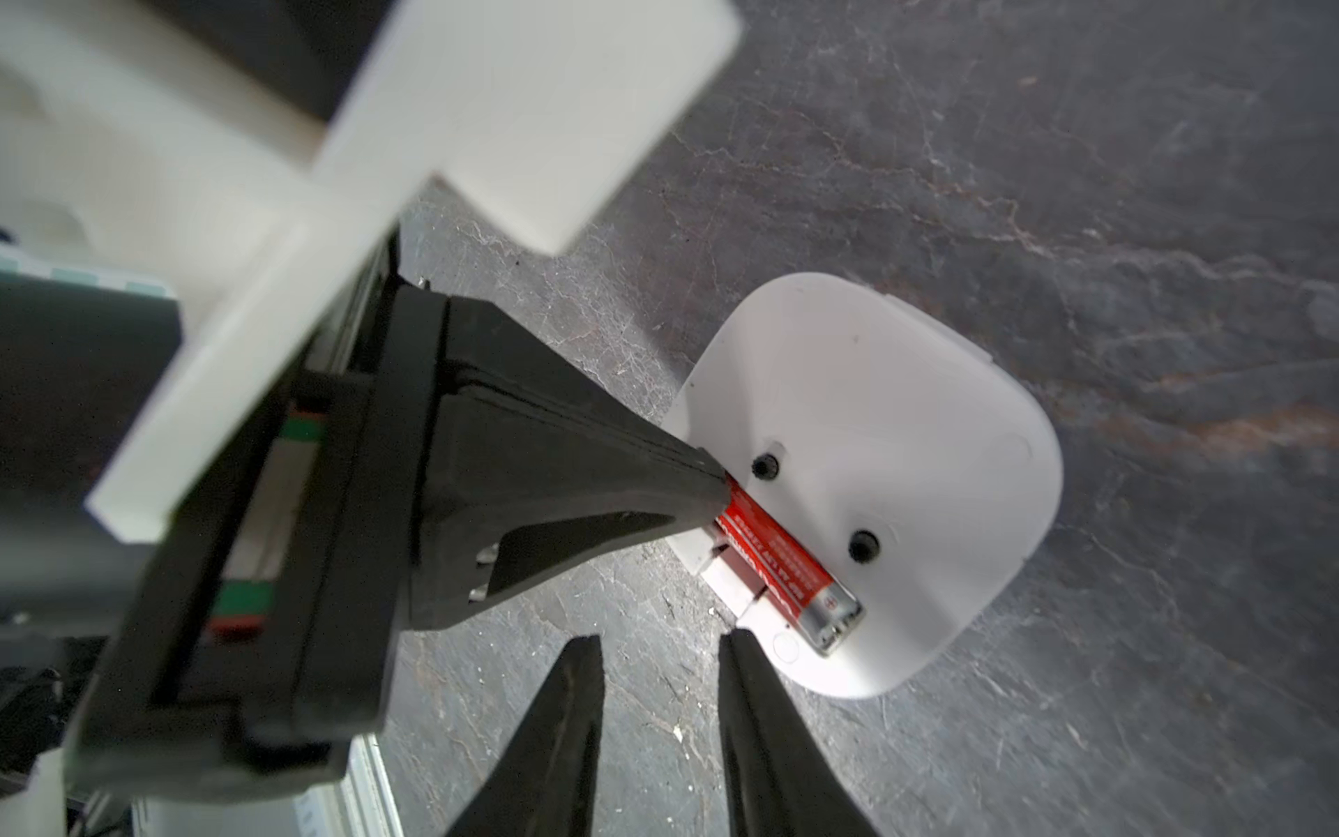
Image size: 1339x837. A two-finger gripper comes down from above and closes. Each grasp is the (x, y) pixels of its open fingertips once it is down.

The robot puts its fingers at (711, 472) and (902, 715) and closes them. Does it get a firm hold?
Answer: Yes

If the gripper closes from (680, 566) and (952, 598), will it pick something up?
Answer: No

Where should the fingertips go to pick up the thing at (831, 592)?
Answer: [[709, 472], [1015, 611]]

